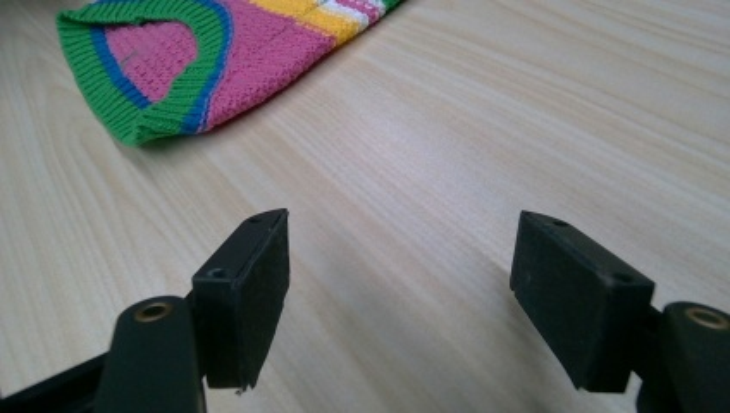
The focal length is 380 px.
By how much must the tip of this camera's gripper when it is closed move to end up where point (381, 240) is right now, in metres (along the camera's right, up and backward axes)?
(-0.003, -0.005, -0.013)

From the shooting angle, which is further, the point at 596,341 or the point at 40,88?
the point at 40,88

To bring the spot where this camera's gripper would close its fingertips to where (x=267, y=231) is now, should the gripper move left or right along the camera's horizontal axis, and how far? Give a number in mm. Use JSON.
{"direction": "left", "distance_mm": 30}

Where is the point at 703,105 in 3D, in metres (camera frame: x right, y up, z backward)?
(0.114, 0.034, -0.125)

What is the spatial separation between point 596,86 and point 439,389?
120 mm

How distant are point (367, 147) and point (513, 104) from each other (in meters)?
0.058

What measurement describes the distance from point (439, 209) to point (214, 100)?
4.18 inches

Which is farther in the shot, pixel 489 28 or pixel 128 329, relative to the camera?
pixel 489 28

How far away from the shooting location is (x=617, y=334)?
6.2 cm

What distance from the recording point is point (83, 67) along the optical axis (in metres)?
0.205

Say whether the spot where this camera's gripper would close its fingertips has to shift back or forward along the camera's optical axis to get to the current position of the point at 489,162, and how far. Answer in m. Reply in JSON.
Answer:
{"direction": "forward", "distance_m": 0.019}

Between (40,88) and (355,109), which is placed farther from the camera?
(40,88)

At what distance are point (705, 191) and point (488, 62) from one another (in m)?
0.086

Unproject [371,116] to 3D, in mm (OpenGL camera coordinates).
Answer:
(3, 37, -152)

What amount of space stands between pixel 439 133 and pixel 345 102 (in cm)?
4.4

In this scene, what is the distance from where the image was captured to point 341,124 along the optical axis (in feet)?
0.504

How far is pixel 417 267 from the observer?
11.8cm

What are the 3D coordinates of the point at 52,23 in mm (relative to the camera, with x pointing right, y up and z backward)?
(-206, 121, -246)

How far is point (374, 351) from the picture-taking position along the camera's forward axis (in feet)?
0.358

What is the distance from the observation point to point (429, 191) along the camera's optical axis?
130 mm

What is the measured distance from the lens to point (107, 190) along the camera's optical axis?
0.534 feet

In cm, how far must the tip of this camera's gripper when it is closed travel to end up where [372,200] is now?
2.3

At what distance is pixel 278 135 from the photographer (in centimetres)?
15.8

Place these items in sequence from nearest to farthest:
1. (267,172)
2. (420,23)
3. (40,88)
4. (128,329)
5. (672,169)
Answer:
1. (128,329)
2. (672,169)
3. (267,172)
4. (420,23)
5. (40,88)

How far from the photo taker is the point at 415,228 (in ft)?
0.410

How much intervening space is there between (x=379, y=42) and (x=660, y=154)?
0.119 metres

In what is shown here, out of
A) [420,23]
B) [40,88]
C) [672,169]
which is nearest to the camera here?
[672,169]
